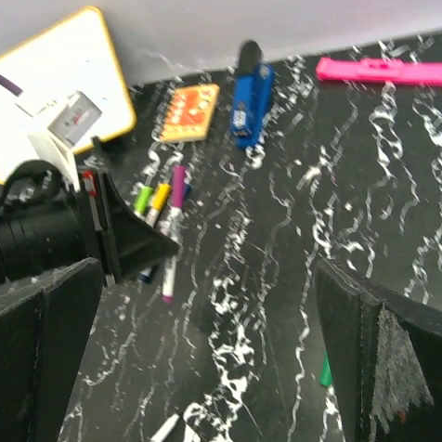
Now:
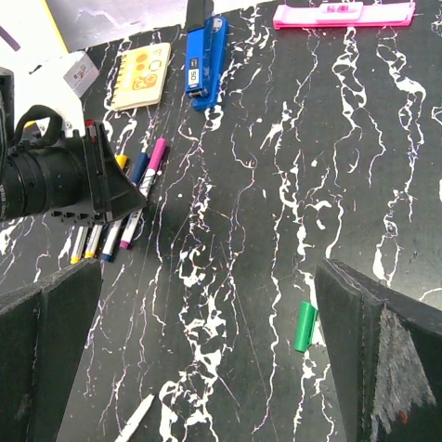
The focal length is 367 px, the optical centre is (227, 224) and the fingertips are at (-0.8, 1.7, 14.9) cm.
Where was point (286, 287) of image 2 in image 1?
[315, 322]
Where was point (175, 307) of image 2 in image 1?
[206, 332]
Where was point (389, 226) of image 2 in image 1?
[419, 272]
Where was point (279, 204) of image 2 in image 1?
[312, 242]
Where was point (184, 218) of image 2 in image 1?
[220, 248]
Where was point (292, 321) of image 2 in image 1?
[319, 356]
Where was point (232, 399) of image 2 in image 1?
[255, 427]
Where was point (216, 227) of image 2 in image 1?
[251, 259]
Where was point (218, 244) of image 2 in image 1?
[251, 275]
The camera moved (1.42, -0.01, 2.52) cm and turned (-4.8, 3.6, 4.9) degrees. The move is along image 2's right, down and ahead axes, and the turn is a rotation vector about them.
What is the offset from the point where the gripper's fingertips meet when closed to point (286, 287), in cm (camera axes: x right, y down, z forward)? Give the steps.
In image 1: (315, 322)
Lens distortion: small
With the camera's turn undone = (315, 322) rotated by (4.8, -3.6, -4.9) degrees = (296, 282)
Shift in x = 296 - 286 = 10 px
Pixels from centre = 296 - 227 = 69 px
Depth = (focal length * move right - pixels from centre * move ahead) / shift = (367 * 1.42 - 69 * 2.52) / 10 = (521.14 - 173.88) / 10 = 347.26 / 10 = 34.7 cm
Right of the camera = (x - centre x) * depth / focal length = (286 - 227) * 34.7 / 367 = 5.6 cm
Down from the camera = (y - centre y) * depth / focal length = (287 - 224) * 34.7 / 367 = 6.0 cm
Offset = (right, down, depth) - fingertips = (5.6, 6.0, 34.7) - (-0.8, 1.7, 14.9) = (6.4, 4.3, 19.8) cm
Between the fingers? no
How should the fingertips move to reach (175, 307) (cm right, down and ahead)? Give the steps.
In image 1: (206, 332)
Lens distortion: small
With the camera's turn undone = (206, 332) rotated by (4.8, -3.6, -4.9) degrees = (191, 302)
Shift in x = 191 - 175 = 16 px
Pixels from centre = 191 - 227 = -36 px
Depth = (focal length * move right - pixels from centre * move ahead) / shift = (367 * 1.42 - (-36) * 2.52) / 16 = (521.14 - (-90.72)) / 16 = 611.86 / 16 = 38.2 cm
Right of the camera = (x - centre x) * depth / focal length = (175 - 227) * 38.2 / 367 = -5.4 cm
Down from the camera = (y - centre y) * depth / focal length = (307 - 224) * 38.2 / 367 = 8.6 cm
Offset = (right, down, depth) - fingertips = (-5.4, 8.6, 38.2) - (-0.8, 1.7, 14.9) = (-4.6, 6.9, 23.3) cm
Between the fingers? no
